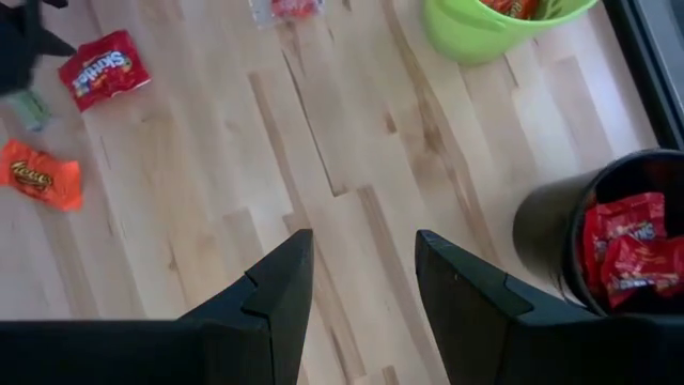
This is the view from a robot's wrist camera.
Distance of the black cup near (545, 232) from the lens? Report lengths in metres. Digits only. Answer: 0.299
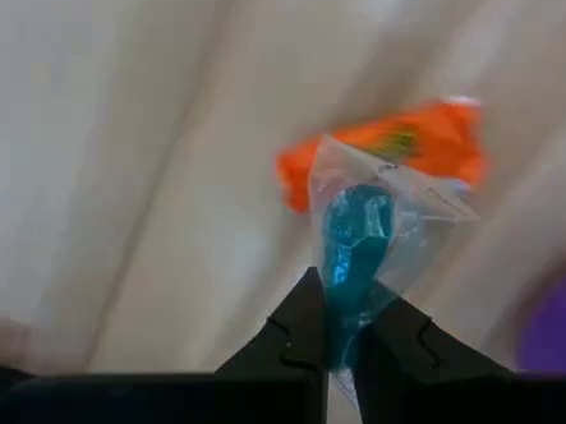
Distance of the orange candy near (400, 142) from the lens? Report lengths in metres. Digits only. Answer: 0.156
